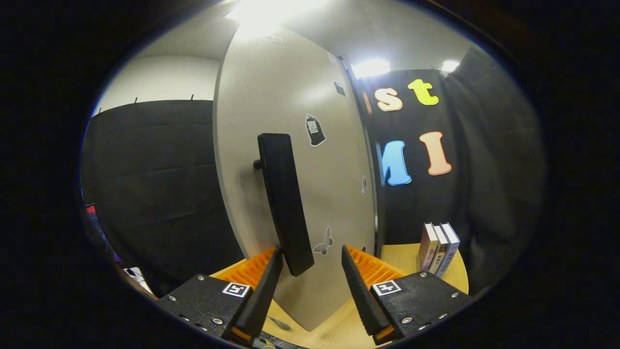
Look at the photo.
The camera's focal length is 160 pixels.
Find the depth of the worktop near (404, 254). 61.6 cm
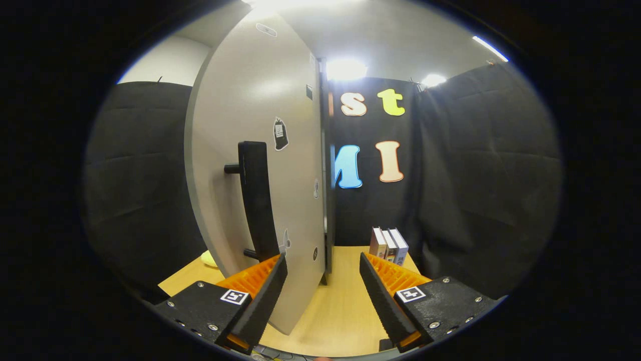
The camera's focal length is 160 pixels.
Find the depth of the surface at (415, 177). 100.1 cm
